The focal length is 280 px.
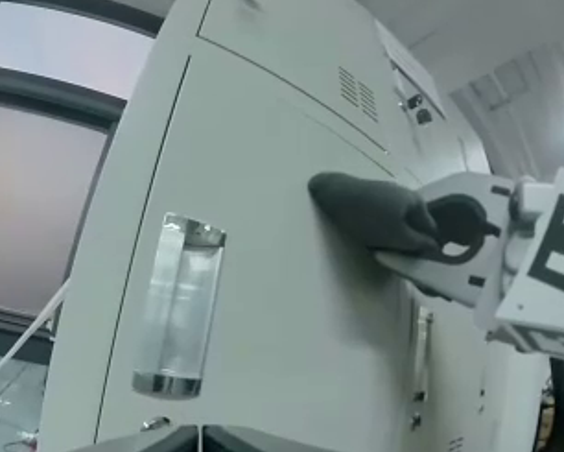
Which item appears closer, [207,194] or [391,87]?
[207,194]

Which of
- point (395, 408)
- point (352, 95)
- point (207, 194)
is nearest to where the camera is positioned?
point (207, 194)

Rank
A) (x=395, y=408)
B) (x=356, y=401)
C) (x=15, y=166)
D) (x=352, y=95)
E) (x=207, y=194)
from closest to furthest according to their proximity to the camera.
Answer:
(x=207, y=194)
(x=356, y=401)
(x=395, y=408)
(x=352, y=95)
(x=15, y=166)

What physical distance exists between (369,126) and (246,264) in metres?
0.264

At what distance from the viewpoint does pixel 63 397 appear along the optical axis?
89 mm

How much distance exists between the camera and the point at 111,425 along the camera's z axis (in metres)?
0.099

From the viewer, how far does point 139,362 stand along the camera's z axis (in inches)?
4.70

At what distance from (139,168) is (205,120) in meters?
0.067

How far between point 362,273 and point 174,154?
188 millimetres

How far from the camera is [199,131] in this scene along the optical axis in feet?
0.628

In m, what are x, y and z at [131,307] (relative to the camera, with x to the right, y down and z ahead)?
(-0.078, 0.041, 0.127)

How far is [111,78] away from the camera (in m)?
1.003

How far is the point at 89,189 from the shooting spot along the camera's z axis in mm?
845

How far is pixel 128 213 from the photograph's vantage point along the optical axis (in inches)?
5.57

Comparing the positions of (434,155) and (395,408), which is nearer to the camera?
(395,408)

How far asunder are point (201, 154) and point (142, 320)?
0.383ft

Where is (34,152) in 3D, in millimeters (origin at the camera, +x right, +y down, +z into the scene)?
(-850, -319, 750)

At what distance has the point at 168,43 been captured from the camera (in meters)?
0.203

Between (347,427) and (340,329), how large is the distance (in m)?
0.085

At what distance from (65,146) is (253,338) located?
1.065 m

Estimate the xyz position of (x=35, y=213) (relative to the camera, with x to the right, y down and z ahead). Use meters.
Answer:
(-0.829, -0.088, 0.727)

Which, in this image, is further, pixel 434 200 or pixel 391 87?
pixel 391 87

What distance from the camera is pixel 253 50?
0.265 m
